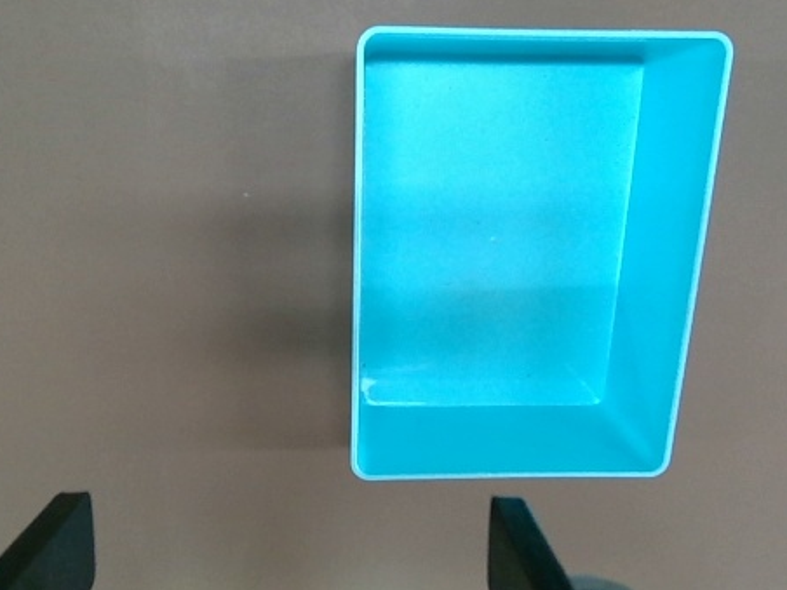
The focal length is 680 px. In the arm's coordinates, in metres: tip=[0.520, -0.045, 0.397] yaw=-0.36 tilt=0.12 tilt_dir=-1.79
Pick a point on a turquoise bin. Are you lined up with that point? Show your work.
Turquoise bin: pixel (537, 166)
Where the gripper would land: (315, 229)
Offset right in the picture ~ 0.180 m
Offset up in the picture ~ 0.049 m
Picture right, in the arm's axes = (cos(yaw), sin(yaw)) = (cos(-0.36), sin(-0.36)) = (0.936, -0.352)
Picture up, in the arm's axes = (-sin(yaw), cos(yaw)) = (0.352, 0.936)
Move = offset right * picture right + offset up * picture up = 0.180 * (0.936, -0.352) + 0.049 * (0.352, 0.936) = (0.186, -0.017) m
New position = tip + move = (0.520, -0.045) + (0.186, -0.017) = (0.706, -0.062) m
Length of the move = sqrt(0.186**2 + (-0.017)**2) = 0.187 m
Lined up (within 0.02 m)? 0.187 >= 0.02, so no
